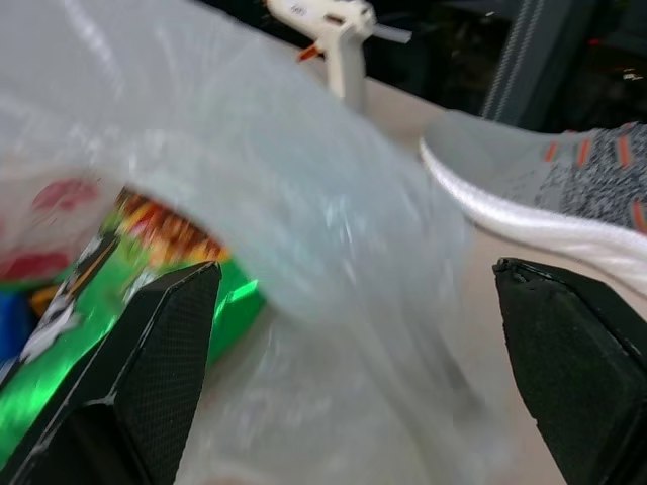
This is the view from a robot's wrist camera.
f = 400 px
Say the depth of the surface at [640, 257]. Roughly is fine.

Around 9 inches

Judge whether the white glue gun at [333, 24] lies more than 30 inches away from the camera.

No

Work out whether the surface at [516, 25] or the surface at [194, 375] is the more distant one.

The surface at [516, 25]

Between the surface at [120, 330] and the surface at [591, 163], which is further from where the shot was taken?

The surface at [591, 163]

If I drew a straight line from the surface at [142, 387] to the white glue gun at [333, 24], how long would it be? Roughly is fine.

Around 13 inches

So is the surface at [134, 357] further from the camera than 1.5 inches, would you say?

Yes

